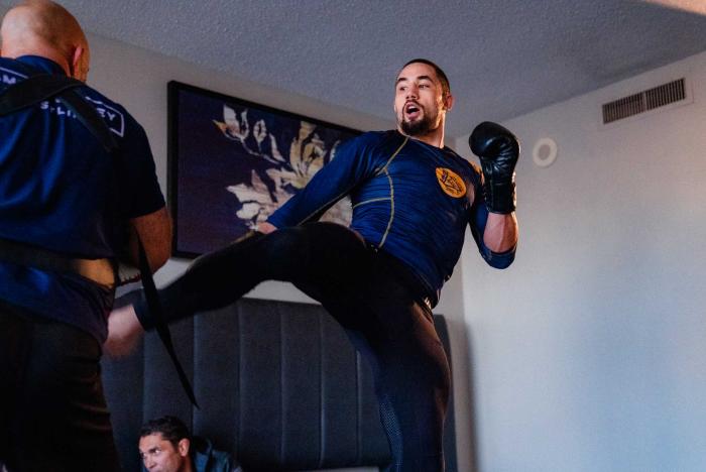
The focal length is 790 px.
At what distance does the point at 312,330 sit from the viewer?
12.8 ft

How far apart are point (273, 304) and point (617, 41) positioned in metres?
2.10

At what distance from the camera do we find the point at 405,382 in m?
1.94

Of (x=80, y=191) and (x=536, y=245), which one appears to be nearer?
(x=80, y=191)

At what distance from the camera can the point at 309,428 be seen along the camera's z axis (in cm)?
373

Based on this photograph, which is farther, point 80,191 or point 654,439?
point 654,439

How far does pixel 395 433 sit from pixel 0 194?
3.71 ft

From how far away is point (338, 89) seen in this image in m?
4.30

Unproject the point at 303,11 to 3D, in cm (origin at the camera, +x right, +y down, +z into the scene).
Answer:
(-22, -99, 346)

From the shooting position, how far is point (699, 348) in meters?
3.78

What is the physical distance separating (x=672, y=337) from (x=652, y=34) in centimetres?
148

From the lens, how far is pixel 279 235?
71.5 inches

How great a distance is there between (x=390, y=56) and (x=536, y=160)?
1212 mm

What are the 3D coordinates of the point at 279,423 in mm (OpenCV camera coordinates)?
(-337, 862, 3625)

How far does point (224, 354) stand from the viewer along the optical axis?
349 centimetres

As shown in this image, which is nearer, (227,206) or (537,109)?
(227,206)

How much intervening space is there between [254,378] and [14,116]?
8.13ft

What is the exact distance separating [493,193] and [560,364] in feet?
7.84

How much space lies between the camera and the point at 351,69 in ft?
13.3

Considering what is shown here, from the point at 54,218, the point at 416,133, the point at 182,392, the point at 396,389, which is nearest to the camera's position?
the point at 54,218

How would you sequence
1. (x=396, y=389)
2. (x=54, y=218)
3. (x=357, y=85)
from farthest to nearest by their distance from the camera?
(x=357, y=85) > (x=396, y=389) > (x=54, y=218)

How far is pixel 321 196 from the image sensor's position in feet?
7.20

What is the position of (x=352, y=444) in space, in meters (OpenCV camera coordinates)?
(0.00, 1.03, 3.91)
